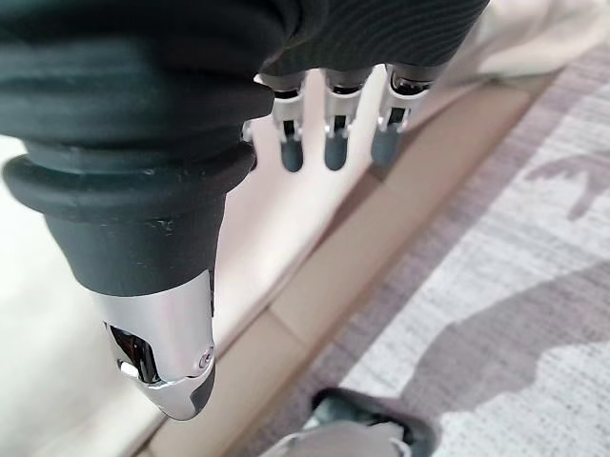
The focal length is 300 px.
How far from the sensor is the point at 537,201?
57.5 centimetres

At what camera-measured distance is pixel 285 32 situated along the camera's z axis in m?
0.062

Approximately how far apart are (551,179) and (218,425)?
716 millimetres

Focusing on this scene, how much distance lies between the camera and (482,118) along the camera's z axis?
0.404 m

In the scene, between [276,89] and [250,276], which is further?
[250,276]

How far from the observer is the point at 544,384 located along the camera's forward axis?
1.515 feet

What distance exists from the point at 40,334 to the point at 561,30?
2.257ft

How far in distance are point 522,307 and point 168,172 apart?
0.638m

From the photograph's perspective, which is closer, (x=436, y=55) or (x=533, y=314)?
(x=436, y=55)

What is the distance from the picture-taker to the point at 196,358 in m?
0.077

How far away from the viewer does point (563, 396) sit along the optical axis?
44.9cm

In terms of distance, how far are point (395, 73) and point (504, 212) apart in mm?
585

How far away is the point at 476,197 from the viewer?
0.607 m

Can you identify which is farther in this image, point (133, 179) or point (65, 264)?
point (65, 264)

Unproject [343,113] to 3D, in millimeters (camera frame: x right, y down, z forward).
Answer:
(27, -68, 159)

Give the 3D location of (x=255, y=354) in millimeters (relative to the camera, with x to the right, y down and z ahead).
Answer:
(-43, 131, 350)

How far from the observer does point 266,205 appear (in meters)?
0.305

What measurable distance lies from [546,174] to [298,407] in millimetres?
651

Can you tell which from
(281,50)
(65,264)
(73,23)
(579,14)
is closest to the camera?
(73,23)

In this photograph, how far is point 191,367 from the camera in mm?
76

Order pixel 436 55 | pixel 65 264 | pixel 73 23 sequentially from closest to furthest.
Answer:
pixel 73 23, pixel 436 55, pixel 65 264

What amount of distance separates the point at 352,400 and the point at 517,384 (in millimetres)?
259

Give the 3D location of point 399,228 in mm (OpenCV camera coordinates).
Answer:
(134, -18, 376)
